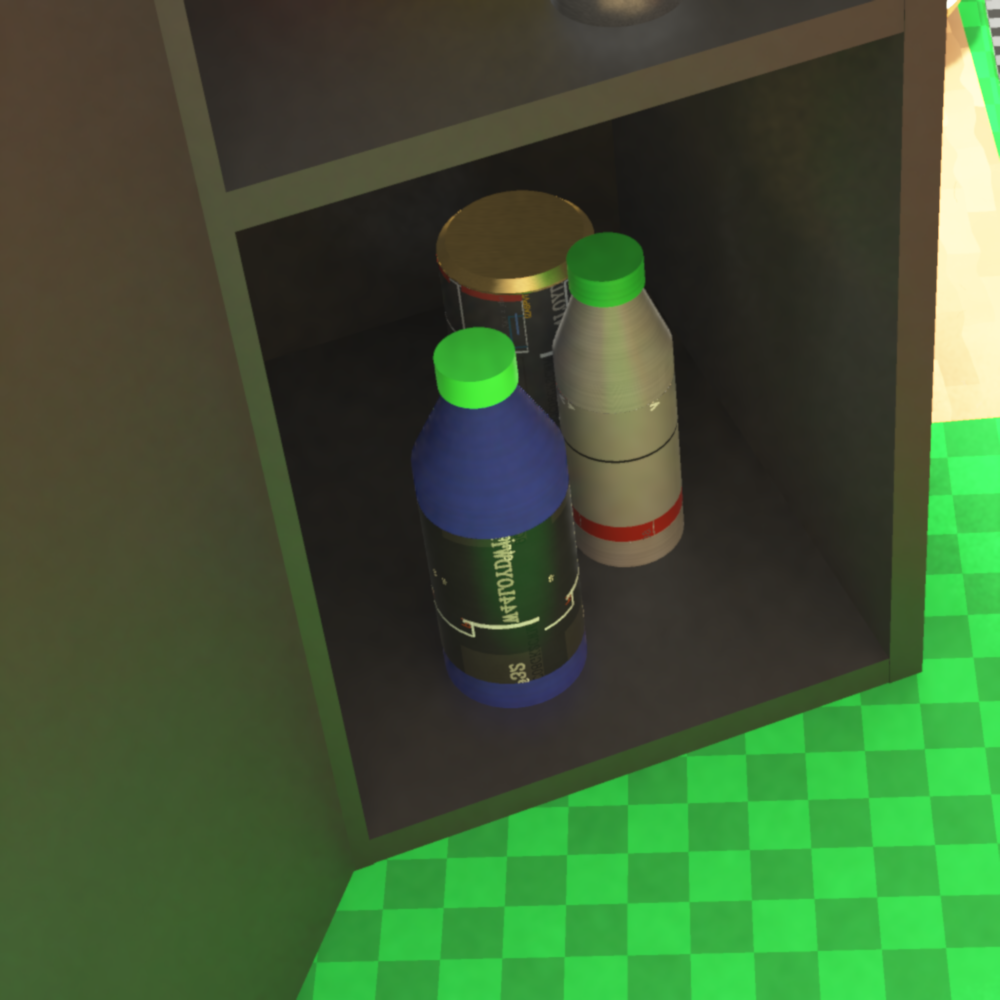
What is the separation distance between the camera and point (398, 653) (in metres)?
1.016

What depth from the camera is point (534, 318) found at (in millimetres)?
1000

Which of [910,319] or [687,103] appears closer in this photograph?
[910,319]

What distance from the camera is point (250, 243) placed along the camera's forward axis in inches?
43.60

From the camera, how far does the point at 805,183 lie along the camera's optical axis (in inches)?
35.73

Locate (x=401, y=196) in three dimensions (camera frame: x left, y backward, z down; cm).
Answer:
(4.5, -112.0, -13.9)

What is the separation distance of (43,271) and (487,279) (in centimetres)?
37.3

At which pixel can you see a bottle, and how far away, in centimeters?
[498,529], 91.6 centimeters

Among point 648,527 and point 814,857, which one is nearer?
point 814,857

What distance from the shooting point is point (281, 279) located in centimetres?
112.7

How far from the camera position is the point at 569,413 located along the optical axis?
98.8 centimetres

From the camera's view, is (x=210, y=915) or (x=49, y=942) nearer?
(x=49, y=942)

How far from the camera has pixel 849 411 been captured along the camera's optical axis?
3.085ft

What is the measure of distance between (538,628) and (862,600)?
139 mm

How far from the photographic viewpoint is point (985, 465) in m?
1.082

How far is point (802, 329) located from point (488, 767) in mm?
213

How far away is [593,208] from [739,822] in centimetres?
34.0

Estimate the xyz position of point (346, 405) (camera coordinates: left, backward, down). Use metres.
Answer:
(0.071, -1.128, -0.044)
